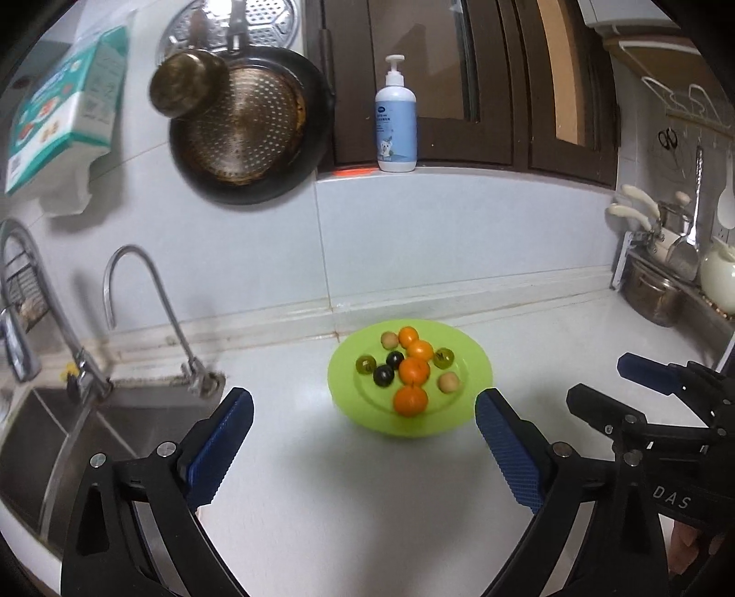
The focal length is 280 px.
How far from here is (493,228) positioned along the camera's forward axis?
433mm

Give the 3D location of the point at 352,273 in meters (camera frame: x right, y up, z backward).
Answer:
(-0.019, 0.061, -0.439)

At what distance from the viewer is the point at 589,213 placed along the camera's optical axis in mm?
440

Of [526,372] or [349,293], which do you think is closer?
[526,372]

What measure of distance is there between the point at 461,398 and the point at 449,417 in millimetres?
36

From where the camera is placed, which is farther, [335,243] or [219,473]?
[335,243]

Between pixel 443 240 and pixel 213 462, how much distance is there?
1.418 ft

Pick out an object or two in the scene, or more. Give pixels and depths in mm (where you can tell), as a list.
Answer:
- steel sink [55, 427]
- lime green plate [469, 381]: 347 mm
- metal pot [653, 285]
- pump bottle [396, 120]: 327 mm

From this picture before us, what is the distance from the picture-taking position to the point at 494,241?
44.6 cm

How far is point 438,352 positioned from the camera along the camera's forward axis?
14.85 inches

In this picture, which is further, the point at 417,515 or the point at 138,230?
the point at 138,230

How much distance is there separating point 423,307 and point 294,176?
29.5 centimetres

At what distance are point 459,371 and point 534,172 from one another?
430 mm

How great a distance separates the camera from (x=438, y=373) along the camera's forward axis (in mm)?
374

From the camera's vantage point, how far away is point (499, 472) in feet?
0.798

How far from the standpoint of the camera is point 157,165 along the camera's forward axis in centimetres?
28.7

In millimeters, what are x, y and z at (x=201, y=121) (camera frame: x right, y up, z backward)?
(-199, 233, -243)

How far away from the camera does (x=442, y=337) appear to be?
425mm
